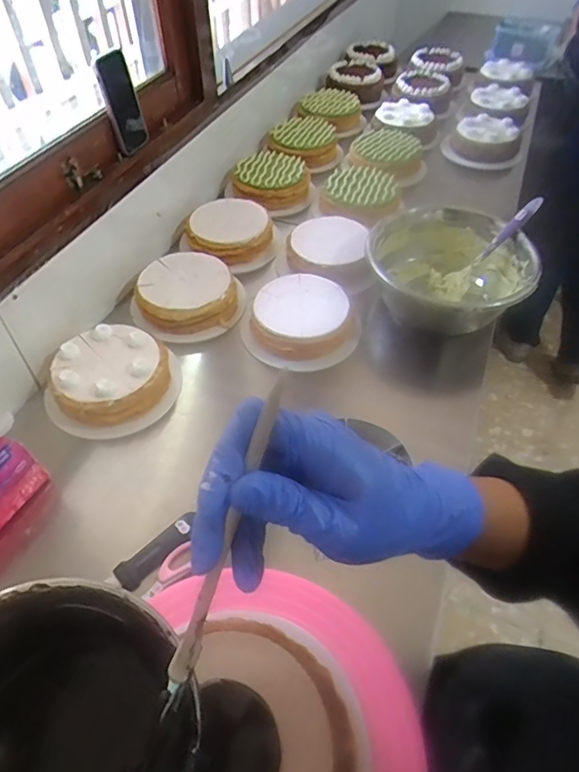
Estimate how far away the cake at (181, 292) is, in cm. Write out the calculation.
Endpoints: (132, 297), (243, 297)
Actual size ≈ 20.5 cm
Size in pixels = 243 − 132 = 111 px
Focal length ≈ 500 px
Depth = focal length × actual size ÷ size in pixels = 500 × 20.5 ÷ 111 = 92.3 cm
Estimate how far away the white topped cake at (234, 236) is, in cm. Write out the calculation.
Endpoints: (183, 231), (272, 231)
Actual size ≈ 18.3 cm
Size in pixels = 272 − 183 = 89 px
Depth = focal length × actual size ÷ size in pixels = 500 × 18.3 ÷ 89 = 102.8 cm
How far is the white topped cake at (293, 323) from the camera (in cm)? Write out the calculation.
Endpoints: (241, 324), (360, 324)
Actual size ≈ 20.5 cm
Size in pixels = 360 − 241 = 119 px
Depth = focal length × actual size ÷ size in pixels = 500 × 20.5 ÷ 119 = 86.1 cm
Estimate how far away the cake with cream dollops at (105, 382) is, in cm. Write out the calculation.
Endpoints: (46, 384), (182, 384)
Actual size ≈ 21.4 cm
Size in pixels = 182 − 46 = 136 px
Depth = focal length × actual size ÷ size in pixels = 500 × 21.4 ÷ 136 = 78.7 cm
